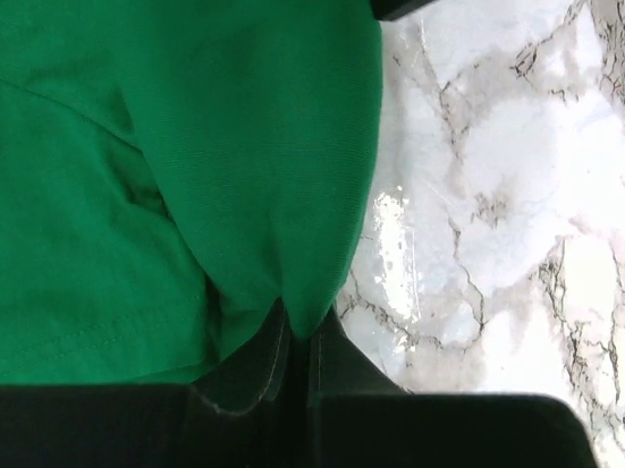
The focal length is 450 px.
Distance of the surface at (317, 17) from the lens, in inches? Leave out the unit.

4.7

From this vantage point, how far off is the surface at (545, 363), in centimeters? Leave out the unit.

20.2

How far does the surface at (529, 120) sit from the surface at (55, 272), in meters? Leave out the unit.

0.193

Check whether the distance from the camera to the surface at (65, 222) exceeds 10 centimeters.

Yes

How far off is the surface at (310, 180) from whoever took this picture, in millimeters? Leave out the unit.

117

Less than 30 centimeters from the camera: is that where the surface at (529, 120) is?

Yes

